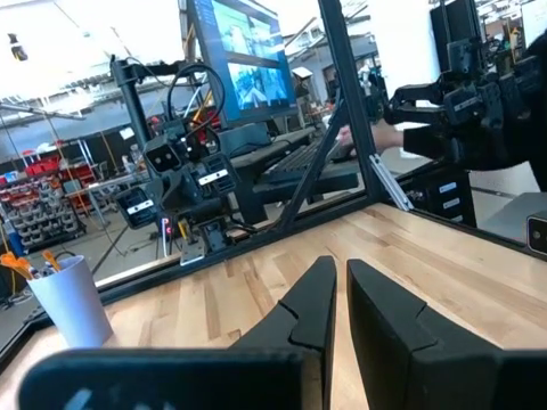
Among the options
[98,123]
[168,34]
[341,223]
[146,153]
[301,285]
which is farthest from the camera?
[98,123]

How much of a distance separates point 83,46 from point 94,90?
348mm

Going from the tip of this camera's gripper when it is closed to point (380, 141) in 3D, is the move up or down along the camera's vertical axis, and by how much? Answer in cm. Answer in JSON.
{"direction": "up", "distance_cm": 14.2}

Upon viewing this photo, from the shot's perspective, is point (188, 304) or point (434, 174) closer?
point (188, 304)

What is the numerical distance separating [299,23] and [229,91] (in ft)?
6.641

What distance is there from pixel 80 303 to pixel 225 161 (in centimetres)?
26.4

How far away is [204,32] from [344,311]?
621 mm

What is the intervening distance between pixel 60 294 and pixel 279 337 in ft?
1.586

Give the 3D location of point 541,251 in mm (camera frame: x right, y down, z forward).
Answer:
(287, 49, 367)

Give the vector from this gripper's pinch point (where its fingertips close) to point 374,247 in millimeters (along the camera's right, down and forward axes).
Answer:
(117, 38, 382)

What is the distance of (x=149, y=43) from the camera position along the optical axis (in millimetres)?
2212

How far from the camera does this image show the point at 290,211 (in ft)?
2.104

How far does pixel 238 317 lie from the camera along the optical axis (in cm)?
43.1

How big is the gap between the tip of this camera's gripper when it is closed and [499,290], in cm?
31.3

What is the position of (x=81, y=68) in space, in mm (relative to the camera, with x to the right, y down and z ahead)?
(-1144, -816, 2316)

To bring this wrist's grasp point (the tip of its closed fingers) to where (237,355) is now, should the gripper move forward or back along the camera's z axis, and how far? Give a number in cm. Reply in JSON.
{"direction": "back", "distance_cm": 7.2}

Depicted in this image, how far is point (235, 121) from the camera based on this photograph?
0.827 metres

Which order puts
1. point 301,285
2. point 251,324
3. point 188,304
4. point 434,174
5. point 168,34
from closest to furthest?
1. point 301,285
2. point 251,324
3. point 188,304
4. point 434,174
5. point 168,34

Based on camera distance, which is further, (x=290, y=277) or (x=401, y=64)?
(x=401, y=64)

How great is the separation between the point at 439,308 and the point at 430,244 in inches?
5.05

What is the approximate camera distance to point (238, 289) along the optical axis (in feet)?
1.611

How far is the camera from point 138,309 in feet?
1.711

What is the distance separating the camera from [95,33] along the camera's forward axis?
2.204m

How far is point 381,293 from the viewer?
0.079 m

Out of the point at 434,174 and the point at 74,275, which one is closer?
the point at 74,275

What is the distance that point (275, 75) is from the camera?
3.374 feet

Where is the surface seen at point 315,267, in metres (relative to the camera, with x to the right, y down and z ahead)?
(0.011, 0.017, 0.098)
